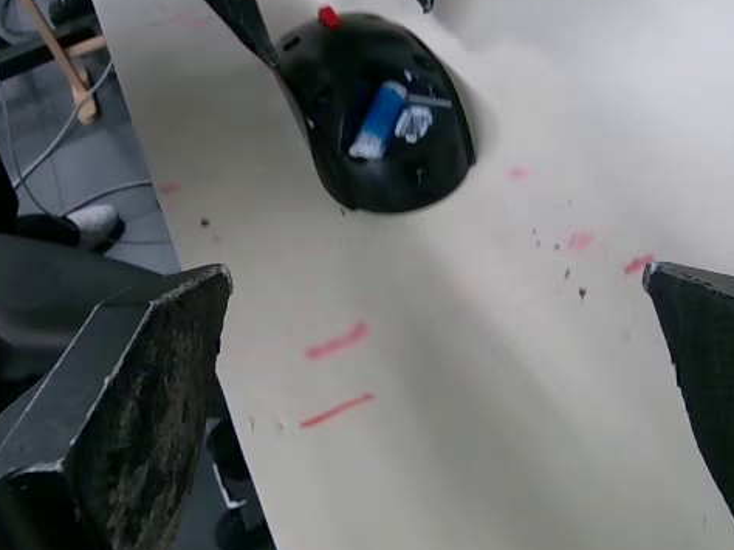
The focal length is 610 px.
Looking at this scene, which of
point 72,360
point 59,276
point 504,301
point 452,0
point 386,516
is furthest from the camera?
point 59,276

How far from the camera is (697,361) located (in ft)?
0.287

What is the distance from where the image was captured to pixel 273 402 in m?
0.179

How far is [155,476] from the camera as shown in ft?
0.237

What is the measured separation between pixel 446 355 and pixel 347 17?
14.3cm

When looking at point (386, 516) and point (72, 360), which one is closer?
point (72, 360)

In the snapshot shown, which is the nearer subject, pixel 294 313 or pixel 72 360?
pixel 72 360

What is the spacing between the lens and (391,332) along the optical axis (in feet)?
0.615

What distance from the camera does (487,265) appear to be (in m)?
0.197

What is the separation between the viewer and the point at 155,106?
0.868 feet

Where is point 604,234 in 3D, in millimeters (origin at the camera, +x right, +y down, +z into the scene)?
(79, -13, 197)

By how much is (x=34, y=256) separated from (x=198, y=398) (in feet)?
1.185

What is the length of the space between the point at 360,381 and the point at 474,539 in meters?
0.053

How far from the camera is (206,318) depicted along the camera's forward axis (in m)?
0.093

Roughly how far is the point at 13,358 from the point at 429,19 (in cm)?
29.3

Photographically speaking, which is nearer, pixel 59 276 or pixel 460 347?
pixel 460 347

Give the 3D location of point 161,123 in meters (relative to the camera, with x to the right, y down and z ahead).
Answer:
(-0.088, -0.065, 0.257)

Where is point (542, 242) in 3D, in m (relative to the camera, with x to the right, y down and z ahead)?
(0.058, -0.011, 0.199)

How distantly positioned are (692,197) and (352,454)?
0.465 feet

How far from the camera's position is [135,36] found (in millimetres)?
298

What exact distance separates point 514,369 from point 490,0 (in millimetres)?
188

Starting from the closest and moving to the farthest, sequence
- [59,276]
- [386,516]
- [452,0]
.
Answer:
[386,516] → [452,0] → [59,276]

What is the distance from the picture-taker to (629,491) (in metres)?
0.152
